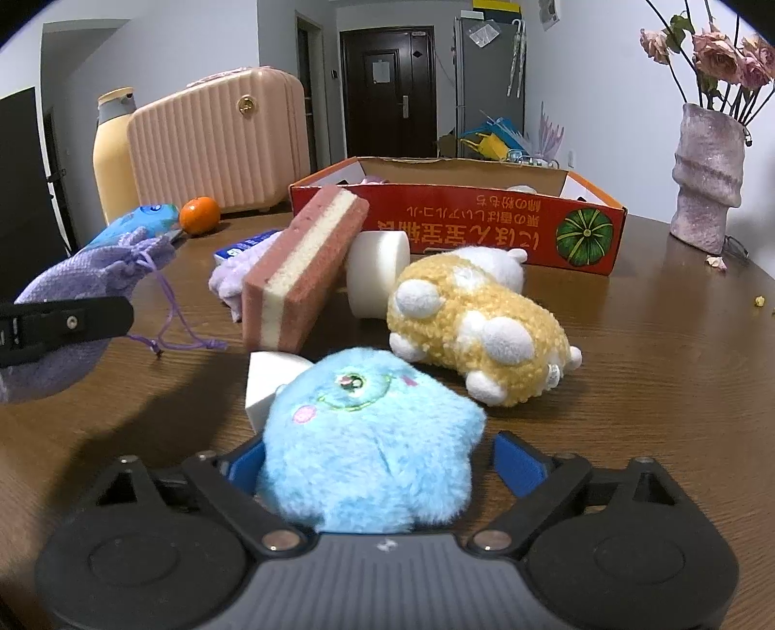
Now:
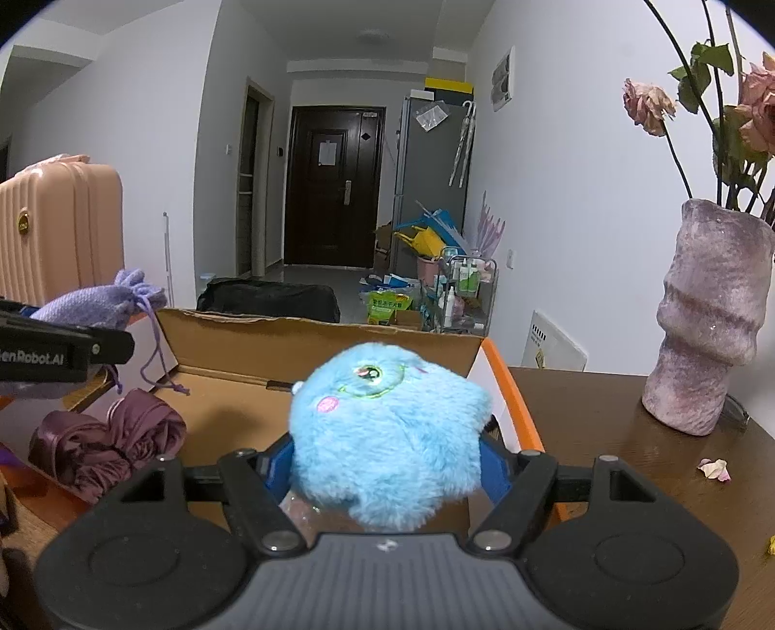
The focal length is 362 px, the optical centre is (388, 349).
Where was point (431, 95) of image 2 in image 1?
[481, 14]
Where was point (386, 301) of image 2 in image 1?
hidden
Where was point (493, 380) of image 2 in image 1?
[577, 185]
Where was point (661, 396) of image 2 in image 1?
[679, 223]
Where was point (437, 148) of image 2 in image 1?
[492, 62]
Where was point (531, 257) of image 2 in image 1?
[589, 156]
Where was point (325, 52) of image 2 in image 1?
out of view
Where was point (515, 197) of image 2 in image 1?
[571, 106]
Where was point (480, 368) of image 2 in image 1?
[568, 185]
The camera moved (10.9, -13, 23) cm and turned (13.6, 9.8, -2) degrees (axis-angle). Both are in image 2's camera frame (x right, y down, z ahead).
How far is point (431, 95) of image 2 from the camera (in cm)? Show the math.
Same point in image 1: (481, 14)
Lens distortion: too large to triangulate
Depth by eye: about 228.7 cm
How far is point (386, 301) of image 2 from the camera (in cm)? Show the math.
Same point in image 1: hidden, so can't triangulate
Depth by eye: about 247.5 cm
